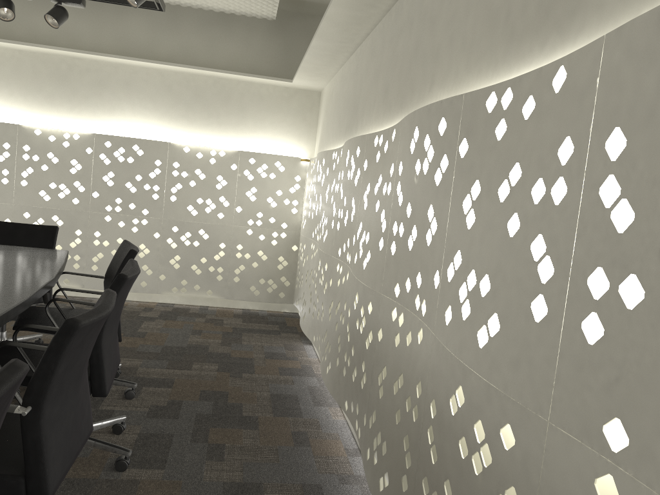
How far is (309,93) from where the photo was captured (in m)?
5.10

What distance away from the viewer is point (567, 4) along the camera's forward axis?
1179 millimetres

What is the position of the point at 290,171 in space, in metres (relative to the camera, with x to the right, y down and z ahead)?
(-0.35, -0.66, 5.00)

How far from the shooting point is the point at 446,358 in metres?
1.42

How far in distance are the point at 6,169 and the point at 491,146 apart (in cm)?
465

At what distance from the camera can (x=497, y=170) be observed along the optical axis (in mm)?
1290

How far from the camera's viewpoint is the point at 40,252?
2.94 metres

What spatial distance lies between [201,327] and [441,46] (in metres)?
3.07

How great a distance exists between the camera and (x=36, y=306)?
2.91 m

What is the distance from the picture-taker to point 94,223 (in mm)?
4810

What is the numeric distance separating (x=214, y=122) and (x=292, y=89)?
2.47ft

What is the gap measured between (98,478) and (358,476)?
0.98 metres

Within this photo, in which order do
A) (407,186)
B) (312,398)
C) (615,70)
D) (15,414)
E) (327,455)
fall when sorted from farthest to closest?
(312,398) > (327,455) > (407,186) > (15,414) > (615,70)

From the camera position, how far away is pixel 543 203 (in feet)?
3.51

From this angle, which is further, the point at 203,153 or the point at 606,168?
the point at 203,153

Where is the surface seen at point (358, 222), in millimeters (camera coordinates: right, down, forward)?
(134, -116, 2672)

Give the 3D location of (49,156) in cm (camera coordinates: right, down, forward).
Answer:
(-237, -77, 483)

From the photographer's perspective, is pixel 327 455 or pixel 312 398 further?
pixel 312 398

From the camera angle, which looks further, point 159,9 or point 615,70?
point 159,9

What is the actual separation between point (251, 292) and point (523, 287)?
4.11 metres

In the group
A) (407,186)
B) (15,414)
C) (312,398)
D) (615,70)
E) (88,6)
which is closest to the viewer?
(615,70)

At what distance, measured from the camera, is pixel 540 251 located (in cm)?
119

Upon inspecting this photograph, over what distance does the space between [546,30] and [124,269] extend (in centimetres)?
181
